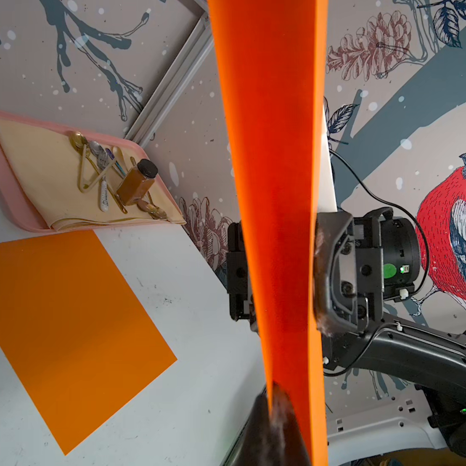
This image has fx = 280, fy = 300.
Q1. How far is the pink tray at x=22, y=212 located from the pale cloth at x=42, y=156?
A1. Somewhere around 14.7 cm.

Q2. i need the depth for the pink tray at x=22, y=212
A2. 47.3 cm or so.

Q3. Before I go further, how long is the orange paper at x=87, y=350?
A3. Roughly 29.2 cm.

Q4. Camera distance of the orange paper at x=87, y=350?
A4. It's roughly 43.1 cm from the lens.

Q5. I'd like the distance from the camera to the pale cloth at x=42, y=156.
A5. That's 56.0 cm.

